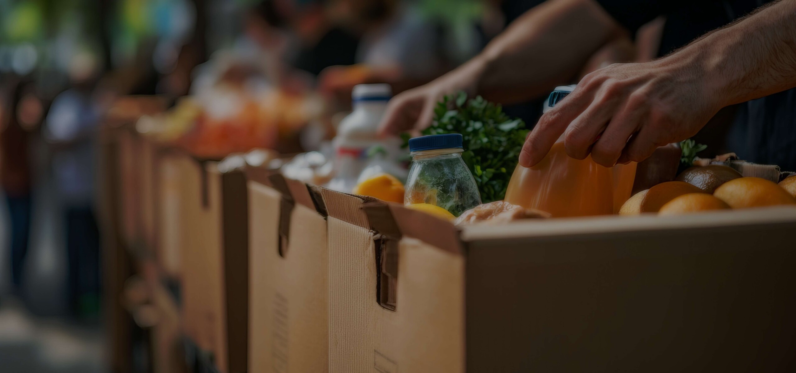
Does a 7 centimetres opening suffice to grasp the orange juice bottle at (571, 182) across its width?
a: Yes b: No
b
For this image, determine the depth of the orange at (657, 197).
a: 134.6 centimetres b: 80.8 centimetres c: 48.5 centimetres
b
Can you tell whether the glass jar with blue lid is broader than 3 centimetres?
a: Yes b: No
a
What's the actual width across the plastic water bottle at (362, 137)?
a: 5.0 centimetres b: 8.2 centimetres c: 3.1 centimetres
b
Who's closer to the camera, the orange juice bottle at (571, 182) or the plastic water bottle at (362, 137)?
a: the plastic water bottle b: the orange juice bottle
b
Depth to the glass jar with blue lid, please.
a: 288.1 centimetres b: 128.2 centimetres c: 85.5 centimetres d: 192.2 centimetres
c
